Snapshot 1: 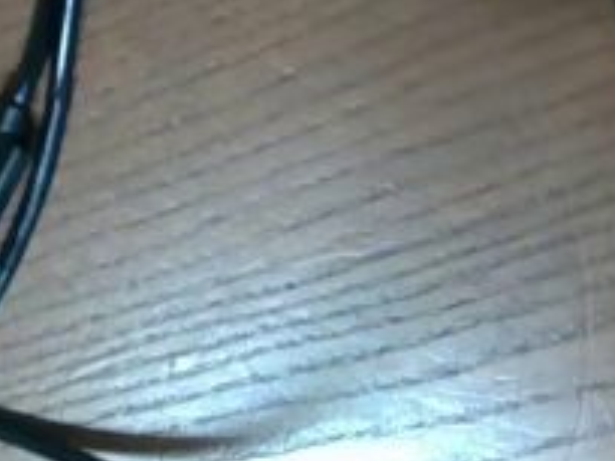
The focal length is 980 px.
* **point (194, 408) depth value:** 19.8 centimetres
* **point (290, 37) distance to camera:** 18.1 centimetres
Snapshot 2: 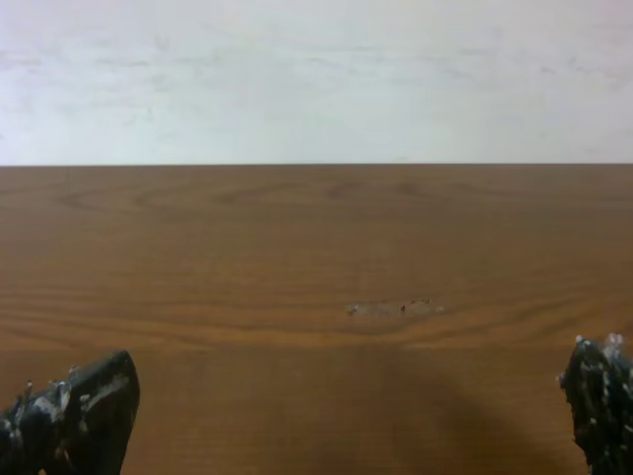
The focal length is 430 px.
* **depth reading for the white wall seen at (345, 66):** 54.7 centimetres
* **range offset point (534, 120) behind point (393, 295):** 20.0 centimetres
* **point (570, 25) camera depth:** 51.0 centimetres
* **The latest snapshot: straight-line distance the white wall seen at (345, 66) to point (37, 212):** 41.0 centimetres
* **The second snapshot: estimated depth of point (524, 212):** 48.3 centimetres
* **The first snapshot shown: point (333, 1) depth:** 17.9 centimetres
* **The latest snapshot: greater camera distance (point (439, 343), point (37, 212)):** point (37, 212)
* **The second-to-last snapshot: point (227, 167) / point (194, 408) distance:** 5.0 centimetres
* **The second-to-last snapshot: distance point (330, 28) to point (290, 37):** 0.7 centimetres
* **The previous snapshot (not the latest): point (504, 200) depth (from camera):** 18.8 centimetres
